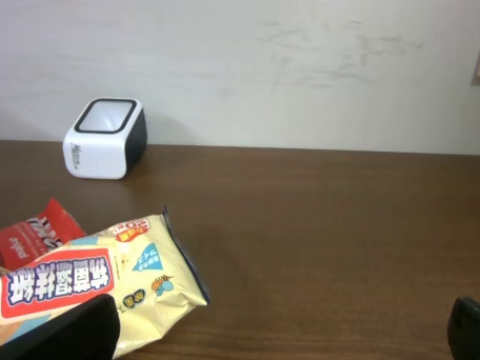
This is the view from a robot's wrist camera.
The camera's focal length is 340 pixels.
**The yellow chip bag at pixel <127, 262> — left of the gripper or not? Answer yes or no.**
Yes.

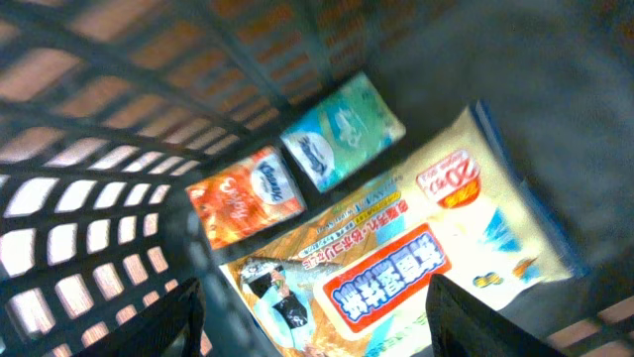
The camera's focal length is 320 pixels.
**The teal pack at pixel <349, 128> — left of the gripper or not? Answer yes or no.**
No.

